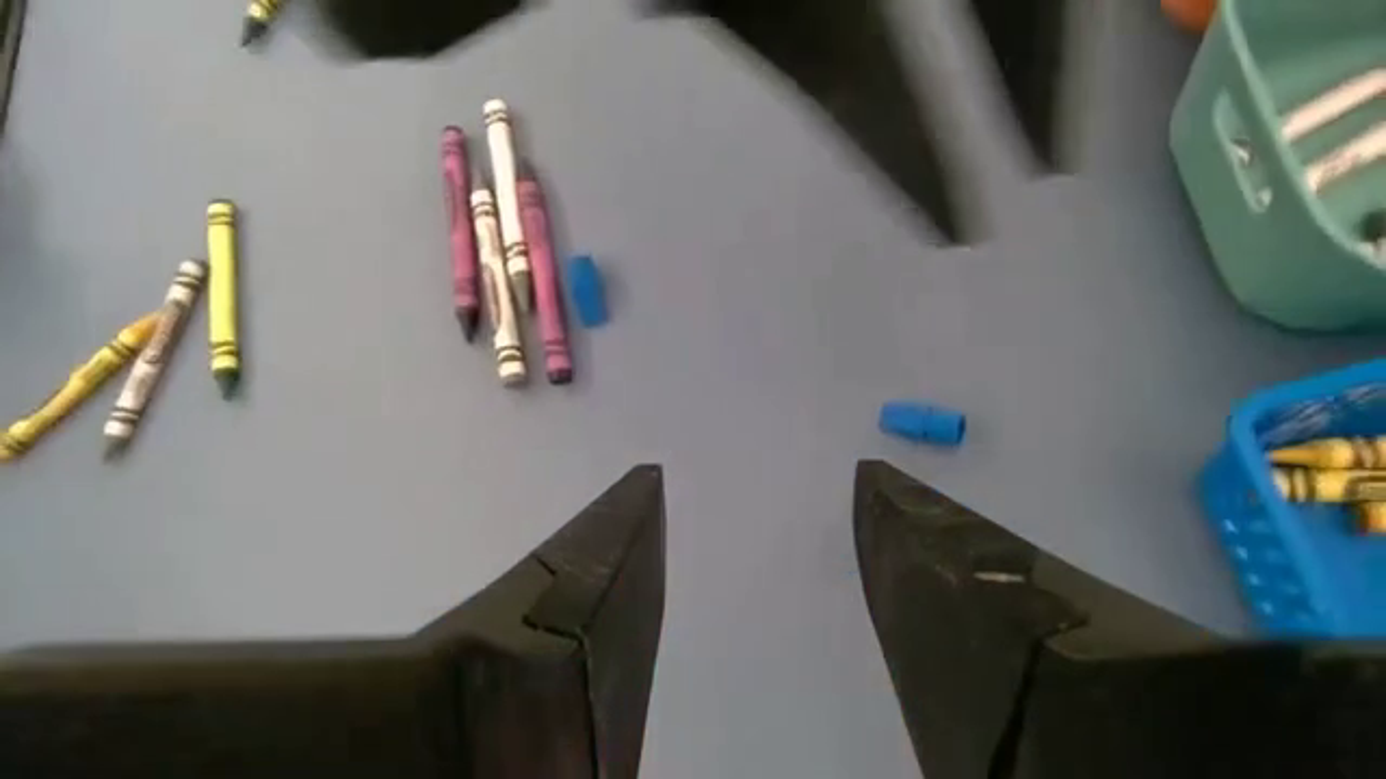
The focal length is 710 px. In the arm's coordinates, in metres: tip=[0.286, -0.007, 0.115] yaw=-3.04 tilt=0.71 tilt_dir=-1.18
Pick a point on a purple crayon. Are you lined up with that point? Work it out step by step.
Purple crayon: pixel (527, 187)
Where the gripper would land, going straight down: (813, 561)
Gap right in the image ≈ -0.098 m
Gap up in the image ≈ 0.138 m
Image right, in the arm's axes = (cos(yaw), sin(yaw)) = (cos(-3.04), sin(-3.04)) = (-0.995, -0.101)
Image up, in the arm's axes = (-sin(yaw), cos(yaw)) = (0.101, -0.995)
Move = gap right · image right + gap up · image up = -0.098 · (-0.995, -0.101) + 0.138 · (0.101, -0.995) = (0.111, -0.127) m
New position = tip + move = (0.286, -0.007) + (0.111, -0.127) = (0.397, -0.134) m
Distance to move = √(0.111² + (-0.127)²) = 0.169 m
Lined up (within 0.02 m)? 0.169 ≥ 0.02, so no
